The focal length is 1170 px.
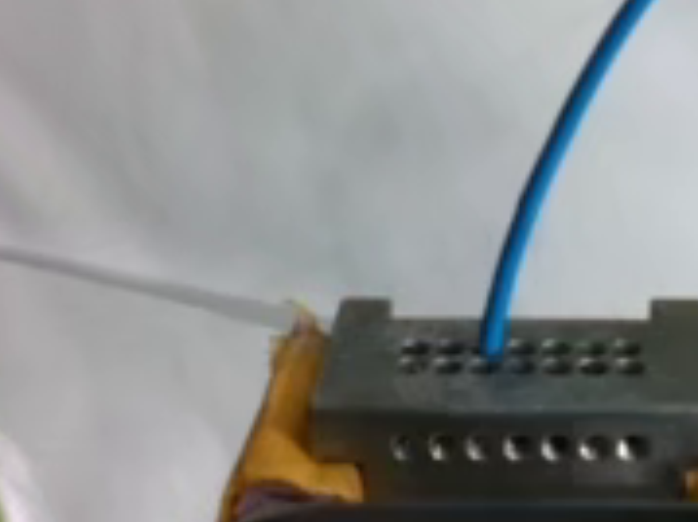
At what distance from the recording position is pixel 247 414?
0.51 m

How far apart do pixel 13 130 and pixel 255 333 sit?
0.13m

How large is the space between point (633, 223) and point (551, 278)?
0.04 m

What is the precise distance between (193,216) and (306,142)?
69mm

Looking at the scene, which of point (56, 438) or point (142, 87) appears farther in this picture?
point (56, 438)

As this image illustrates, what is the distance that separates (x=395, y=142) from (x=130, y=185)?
0.422ft

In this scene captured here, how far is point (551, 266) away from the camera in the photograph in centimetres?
40.5

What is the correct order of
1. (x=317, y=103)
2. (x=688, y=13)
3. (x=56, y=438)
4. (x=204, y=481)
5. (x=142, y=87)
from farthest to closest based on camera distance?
(x=56, y=438)
(x=204, y=481)
(x=142, y=87)
(x=317, y=103)
(x=688, y=13)

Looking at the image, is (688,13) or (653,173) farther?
(653,173)

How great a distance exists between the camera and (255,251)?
476 mm

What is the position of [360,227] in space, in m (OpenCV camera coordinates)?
(0.004, -0.013, 0.445)

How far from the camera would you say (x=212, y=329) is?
0.50 metres

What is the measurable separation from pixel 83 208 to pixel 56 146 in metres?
0.03

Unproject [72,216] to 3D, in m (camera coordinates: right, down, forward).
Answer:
(-0.116, -0.019, 0.518)

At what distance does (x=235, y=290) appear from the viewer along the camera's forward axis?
49.1cm

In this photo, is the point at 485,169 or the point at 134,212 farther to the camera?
the point at 134,212

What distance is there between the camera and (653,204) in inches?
14.84

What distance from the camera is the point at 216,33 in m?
0.44

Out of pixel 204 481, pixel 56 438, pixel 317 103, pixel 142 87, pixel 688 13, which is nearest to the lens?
pixel 688 13

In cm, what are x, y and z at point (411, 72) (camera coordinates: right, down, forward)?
(2.1, -6.5, 40.5)

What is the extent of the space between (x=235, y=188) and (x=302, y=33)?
76 millimetres

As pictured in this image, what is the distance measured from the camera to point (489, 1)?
0.38m

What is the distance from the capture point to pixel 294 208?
45.7 cm
